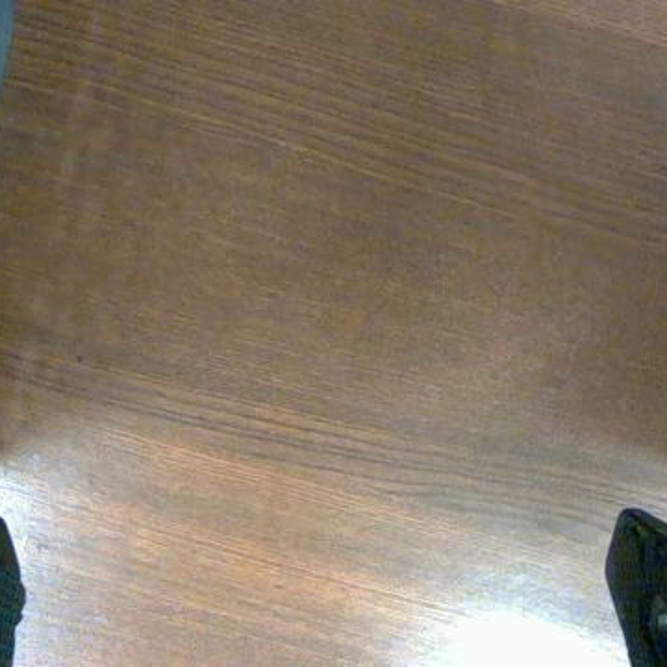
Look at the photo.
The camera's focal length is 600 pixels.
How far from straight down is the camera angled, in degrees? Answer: 6°
